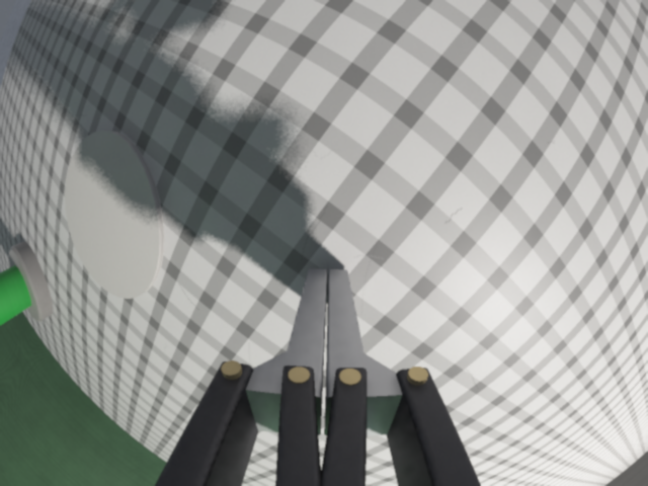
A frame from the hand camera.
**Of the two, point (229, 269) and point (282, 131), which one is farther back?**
Point (229, 269).

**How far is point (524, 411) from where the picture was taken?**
11.9 cm.

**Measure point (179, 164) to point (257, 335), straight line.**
9.0 cm.

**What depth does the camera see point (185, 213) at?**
11.3 cm.

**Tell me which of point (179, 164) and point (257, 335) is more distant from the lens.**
Point (257, 335).

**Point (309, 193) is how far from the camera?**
10.2 cm.

